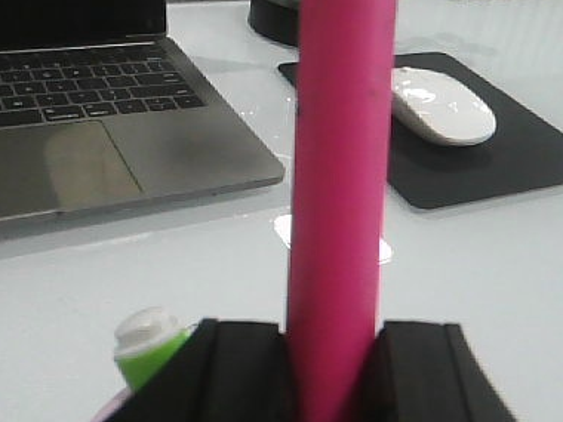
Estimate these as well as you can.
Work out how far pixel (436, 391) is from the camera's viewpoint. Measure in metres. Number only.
0.093
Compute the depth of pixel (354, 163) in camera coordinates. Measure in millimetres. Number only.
103
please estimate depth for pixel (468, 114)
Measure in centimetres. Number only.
48.2
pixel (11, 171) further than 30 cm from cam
yes
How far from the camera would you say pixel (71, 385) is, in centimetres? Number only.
28.9
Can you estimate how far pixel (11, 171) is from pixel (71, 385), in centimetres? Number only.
14.7
